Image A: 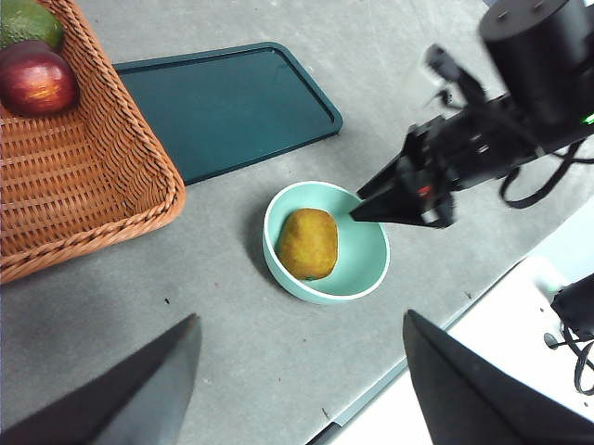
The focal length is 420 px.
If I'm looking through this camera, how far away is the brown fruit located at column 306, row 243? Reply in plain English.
The brown fruit located at column 306, row 243 lies at roughly 0.373 meters from the camera.
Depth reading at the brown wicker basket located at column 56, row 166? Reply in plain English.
The depth of the brown wicker basket located at column 56, row 166 is 0.364 meters.
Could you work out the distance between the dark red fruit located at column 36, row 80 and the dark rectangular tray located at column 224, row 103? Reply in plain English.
The segment joining the dark red fruit located at column 36, row 80 and the dark rectangular tray located at column 224, row 103 has a length of 0.192 meters.
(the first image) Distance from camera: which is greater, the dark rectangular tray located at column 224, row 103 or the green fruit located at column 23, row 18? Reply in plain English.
Between the dark rectangular tray located at column 224, row 103 and the green fruit located at column 23, row 18, the one lying at greater depth is the dark rectangular tray.
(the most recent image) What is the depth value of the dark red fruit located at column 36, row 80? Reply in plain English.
The depth at the dark red fruit located at column 36, row 80 is 0.341 meters.
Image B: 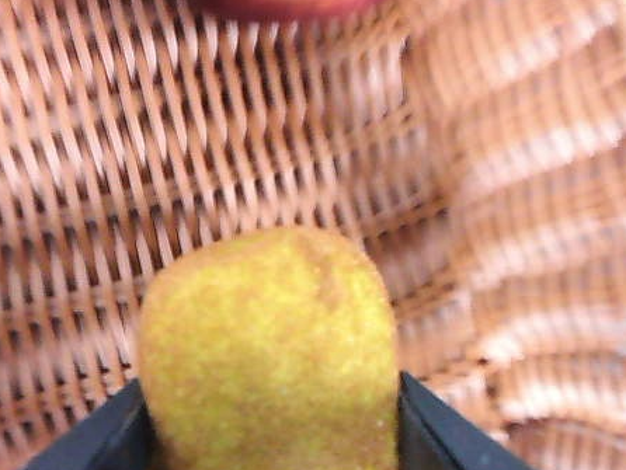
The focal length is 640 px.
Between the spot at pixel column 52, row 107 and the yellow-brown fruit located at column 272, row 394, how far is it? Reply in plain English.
The estimated distance from the spot at pixel column 52, row 107 to the yellow-brown fruit located at column 272, row 394 is 0.099 meters.
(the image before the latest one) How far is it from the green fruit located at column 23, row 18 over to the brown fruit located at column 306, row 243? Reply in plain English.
Straight-line distance, the green fruit located at column 23, row 18 to the brown fruit located at column 306, row 243: 0.313 meters.
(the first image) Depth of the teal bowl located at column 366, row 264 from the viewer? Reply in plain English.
The camera sees the teal bowl located at column 366, row 264 at a depth of 0.401 meters.
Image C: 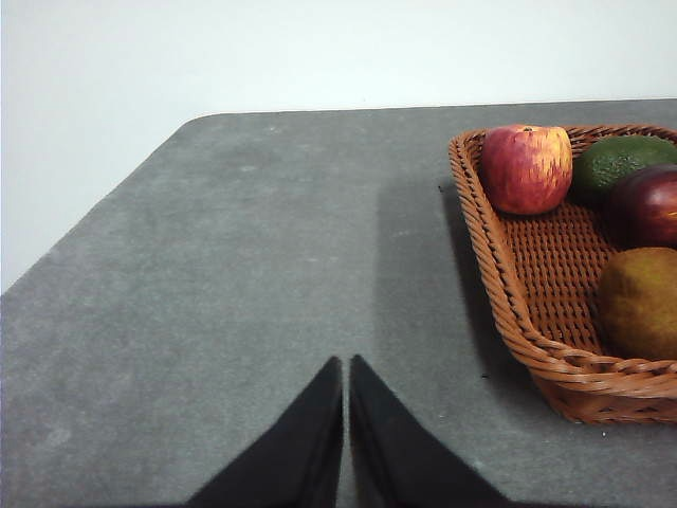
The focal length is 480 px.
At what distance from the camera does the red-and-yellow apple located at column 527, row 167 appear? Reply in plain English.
Along the camera's viewing axis, the red-and-yellow apple located at column 527, row 167 is 0.358 meters out.
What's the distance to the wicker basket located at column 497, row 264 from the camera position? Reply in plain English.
The wicker basket located at column 497, row 264 has a depth from the camera of 0.253 meters.
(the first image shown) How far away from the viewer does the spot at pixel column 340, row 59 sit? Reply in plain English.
The camera sees the spot at pixel column 340, row 59 at a depth of 0.623 meters.
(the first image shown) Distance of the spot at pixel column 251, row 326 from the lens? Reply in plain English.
The spot at pixel column 251, row 326 has a depth from the camera of 0.363 meters.
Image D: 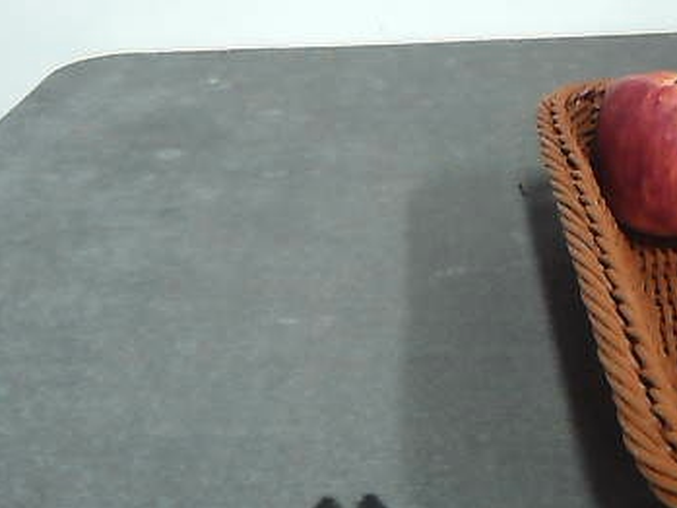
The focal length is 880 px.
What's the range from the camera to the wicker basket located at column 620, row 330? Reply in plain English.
The wicker basket located at column 620, row 330 has a depth from the camera of 0.250 meters.
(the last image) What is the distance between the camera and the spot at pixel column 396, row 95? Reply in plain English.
The z-distance from the camera to the spot at pixel column 396, row 95 is 0.619 meters.
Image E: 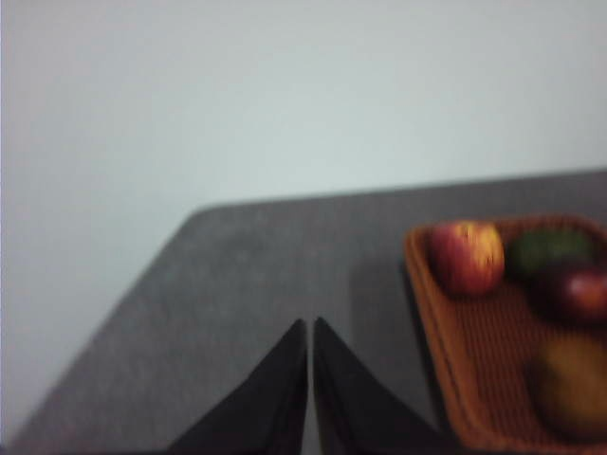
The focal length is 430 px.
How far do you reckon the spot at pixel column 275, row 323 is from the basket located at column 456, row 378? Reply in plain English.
The Euclidean distance from the spot at pixel column 275, row 323 to the basket located at column 456, row 378 measures 0.217 meters.
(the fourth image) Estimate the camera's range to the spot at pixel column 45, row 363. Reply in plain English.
Seen from the camera, the spot at pixel column 45, row 363 lies at a depth of 0.358 meters.
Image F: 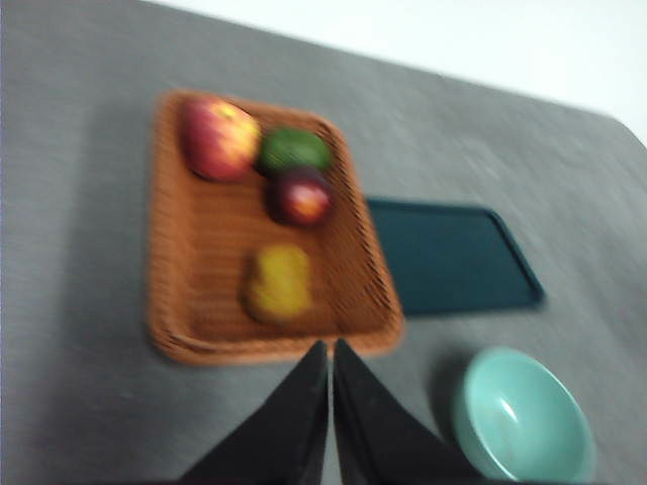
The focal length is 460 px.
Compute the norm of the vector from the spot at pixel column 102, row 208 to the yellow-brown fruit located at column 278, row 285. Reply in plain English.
The distance from the spot at pixel column 102, row 208 to the yellow-brown fruit located at column 278, row 285 is 0.181 meters.
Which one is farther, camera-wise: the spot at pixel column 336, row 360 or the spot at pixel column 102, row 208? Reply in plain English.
Of the spot at pixel column 336, row 360 and the spot at pixel column 102, row 208, the more distant from the viewpoint is the spot at pixel column 102, row 208.
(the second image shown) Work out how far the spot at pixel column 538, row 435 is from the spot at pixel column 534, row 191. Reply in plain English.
The direct distance between the spot at pixel column 538, row 435 and the spot at pixel column 534, row 191 works out to 0.062 meters.
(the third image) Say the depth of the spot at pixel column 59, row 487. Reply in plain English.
The depth at the spot at pixel column 59, row 487 is 0.225 meters.
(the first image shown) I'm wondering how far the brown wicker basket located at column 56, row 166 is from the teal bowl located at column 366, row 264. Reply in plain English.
From the teal bowl located at column 366, row 264 to the brown wicker basket located at column 56, row 166 it is 0.288 meters.
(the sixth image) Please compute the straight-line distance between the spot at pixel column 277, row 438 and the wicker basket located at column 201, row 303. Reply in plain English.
A string stretched from the spot at pixel column 277, row 438 to the wicker basket located at column 201, row 303 would measure 0.318 meters.
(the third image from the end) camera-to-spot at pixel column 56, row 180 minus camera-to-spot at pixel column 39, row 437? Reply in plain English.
Depth-wise, the spot at pixel column 56, row 180 exceeds the spot at pixel column 39, row 437 by 0.200 meters.
